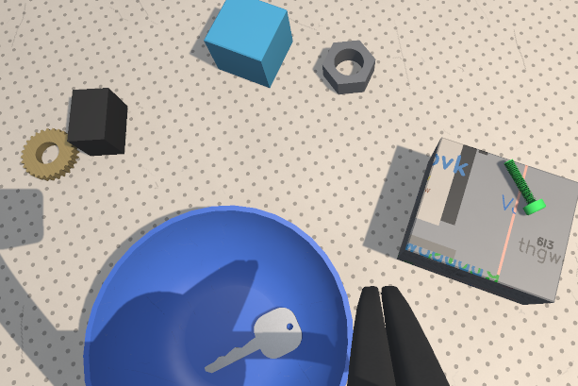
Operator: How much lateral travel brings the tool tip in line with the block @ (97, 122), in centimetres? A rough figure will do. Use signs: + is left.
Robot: +16
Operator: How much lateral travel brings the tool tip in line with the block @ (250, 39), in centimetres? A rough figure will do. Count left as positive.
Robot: +7
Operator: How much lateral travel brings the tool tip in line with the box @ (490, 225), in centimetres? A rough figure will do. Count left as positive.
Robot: -7
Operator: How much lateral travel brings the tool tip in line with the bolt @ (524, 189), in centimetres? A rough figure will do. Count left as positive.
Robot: -9
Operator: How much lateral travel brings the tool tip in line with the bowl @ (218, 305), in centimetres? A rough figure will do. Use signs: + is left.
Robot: +9
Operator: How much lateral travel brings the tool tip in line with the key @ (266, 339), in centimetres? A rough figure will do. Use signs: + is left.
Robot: +6
